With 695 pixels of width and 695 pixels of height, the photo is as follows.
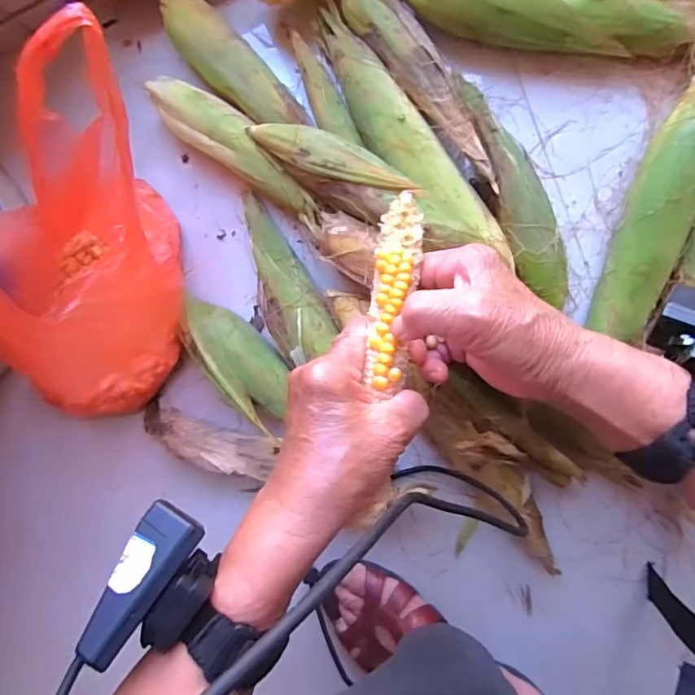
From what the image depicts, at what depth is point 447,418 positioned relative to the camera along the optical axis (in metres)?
0.406

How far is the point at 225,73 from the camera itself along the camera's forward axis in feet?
1.363

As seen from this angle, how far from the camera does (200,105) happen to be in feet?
1.384

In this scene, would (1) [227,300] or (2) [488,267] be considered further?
(1) [227,300]

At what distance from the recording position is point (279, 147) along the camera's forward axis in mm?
395

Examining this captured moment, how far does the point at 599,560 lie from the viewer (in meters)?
0.455

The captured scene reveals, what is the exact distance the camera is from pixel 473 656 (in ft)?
1.270

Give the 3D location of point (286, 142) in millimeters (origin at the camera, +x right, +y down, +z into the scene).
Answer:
(-47, -158, 387)

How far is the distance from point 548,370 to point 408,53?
11.23 inches

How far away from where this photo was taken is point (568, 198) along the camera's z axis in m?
0.433

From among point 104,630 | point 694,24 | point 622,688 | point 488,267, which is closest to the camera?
point 104,630

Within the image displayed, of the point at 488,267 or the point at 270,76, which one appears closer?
the point at 488,267

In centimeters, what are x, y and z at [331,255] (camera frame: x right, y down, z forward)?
(-1.3, -7.3, 39.9)

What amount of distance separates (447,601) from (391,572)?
0.062m

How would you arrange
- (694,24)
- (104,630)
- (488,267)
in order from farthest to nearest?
(694,24), (488,267), (104,630)

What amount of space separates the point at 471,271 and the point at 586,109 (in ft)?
0.852

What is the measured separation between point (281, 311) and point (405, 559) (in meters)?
0.259

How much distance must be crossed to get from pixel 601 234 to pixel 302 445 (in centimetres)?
33.1

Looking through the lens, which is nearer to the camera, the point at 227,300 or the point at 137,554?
the point at 137,554

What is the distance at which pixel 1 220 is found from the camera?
15.23 inches

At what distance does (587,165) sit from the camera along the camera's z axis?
0.428 meters

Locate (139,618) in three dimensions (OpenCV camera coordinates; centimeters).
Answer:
(-9.4, 12.2, 22.7)

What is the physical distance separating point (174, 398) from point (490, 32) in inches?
16.62
